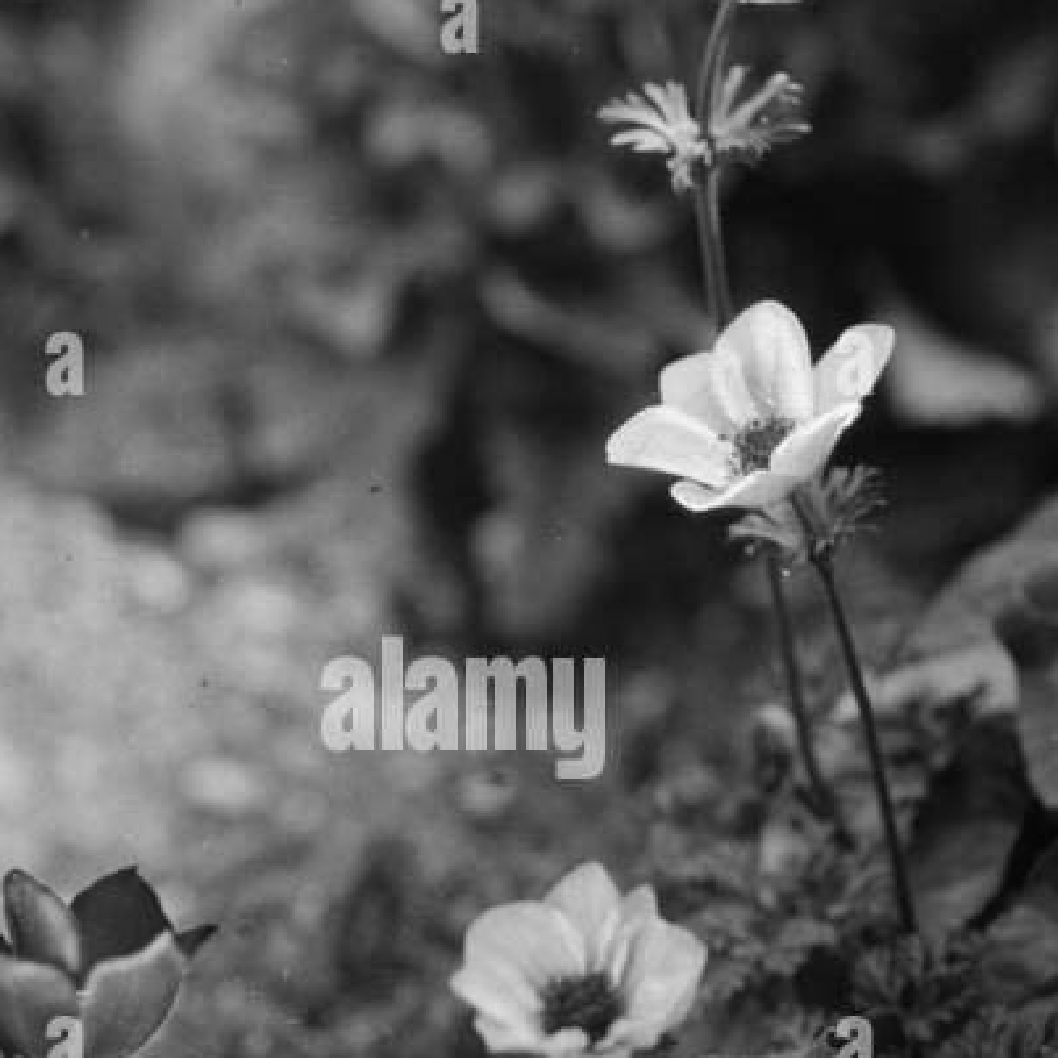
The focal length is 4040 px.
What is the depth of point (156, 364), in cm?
78.4
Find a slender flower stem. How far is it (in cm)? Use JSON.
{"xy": [719, 325], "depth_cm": 72.7}
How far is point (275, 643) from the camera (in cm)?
78.8
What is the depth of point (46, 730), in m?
0.773
